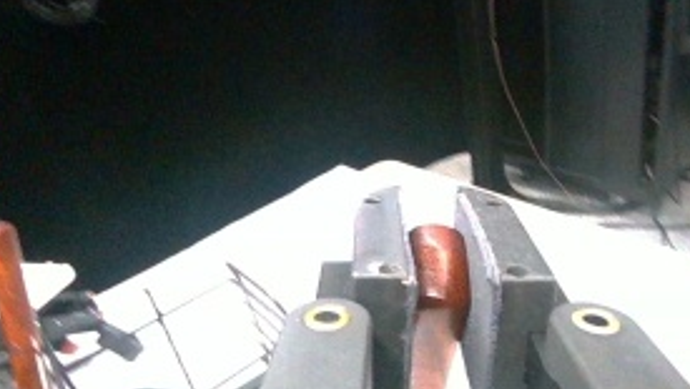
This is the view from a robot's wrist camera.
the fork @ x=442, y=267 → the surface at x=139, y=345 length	45.8 centimetres
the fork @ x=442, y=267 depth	9.2 centimetres
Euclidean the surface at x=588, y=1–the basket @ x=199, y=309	135.5 centimetres
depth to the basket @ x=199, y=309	54.7 centimetres
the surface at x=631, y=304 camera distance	42.2 centimetres
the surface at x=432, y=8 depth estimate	153.2 centimetres
